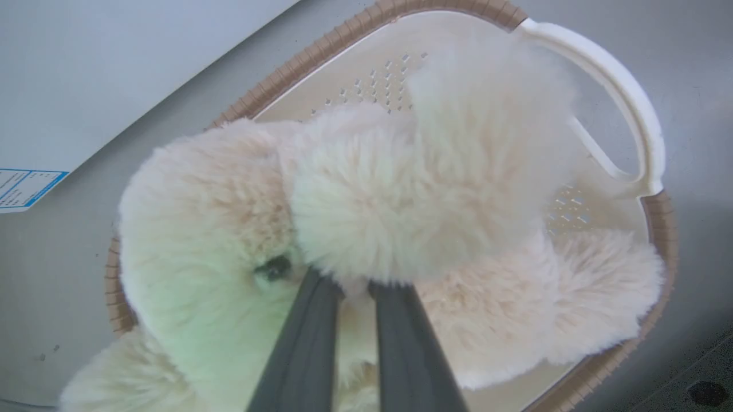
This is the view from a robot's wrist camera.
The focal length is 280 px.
The basket at (665, 228) is how far from the camera? A rough figure will do. Answer in a sentence. The camera is 6 inches from the basket at (665, 228).
What's the z-distance of the surface at (213, 22) from the camera? A rough figure will do. Answer in a sentence. It's about 10 inches away.
camera distance: the surface at (85, 343) less than the surface at (60, 157)? (yes/no) No
